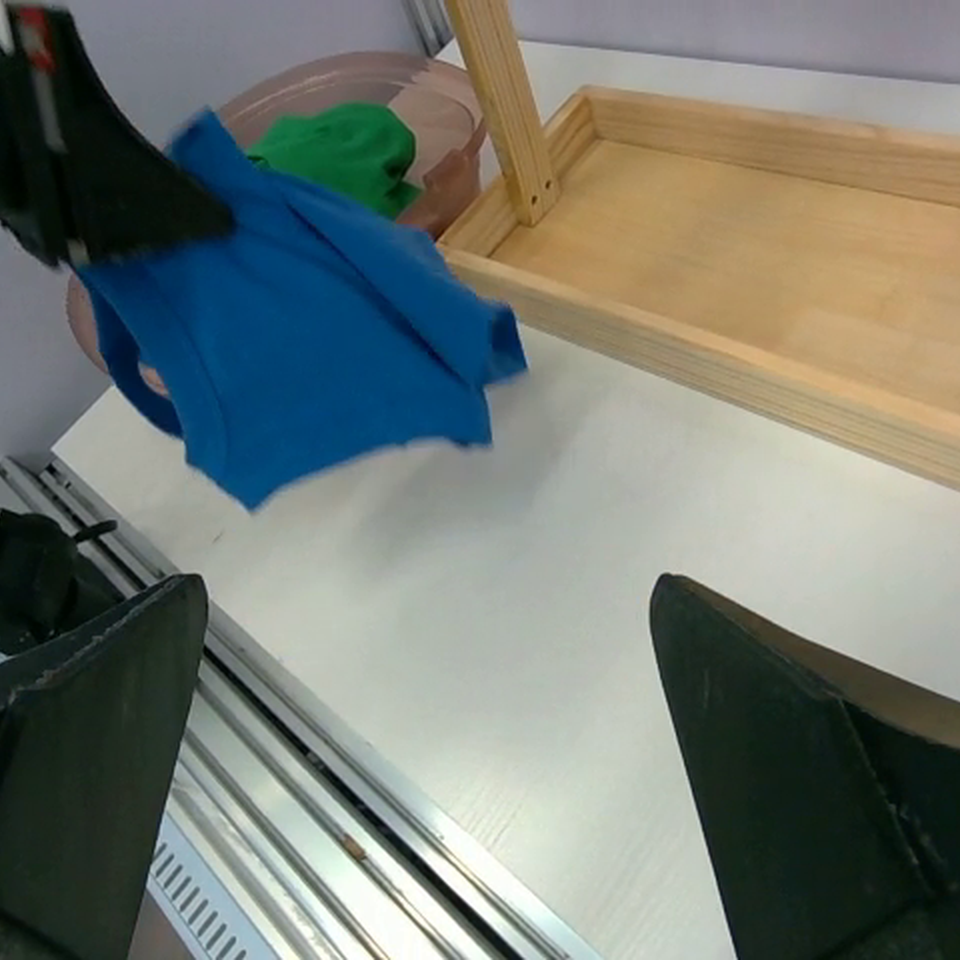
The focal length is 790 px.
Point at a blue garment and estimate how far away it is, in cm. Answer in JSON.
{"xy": [315, 339], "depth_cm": 39.9}
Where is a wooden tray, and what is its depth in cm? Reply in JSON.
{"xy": [857, 281], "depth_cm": 56.6}
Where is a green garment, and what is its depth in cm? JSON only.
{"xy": [355, 149], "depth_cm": 68.0}
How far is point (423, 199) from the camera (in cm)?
64.8
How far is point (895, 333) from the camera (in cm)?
53.4
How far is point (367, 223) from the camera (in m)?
0.40
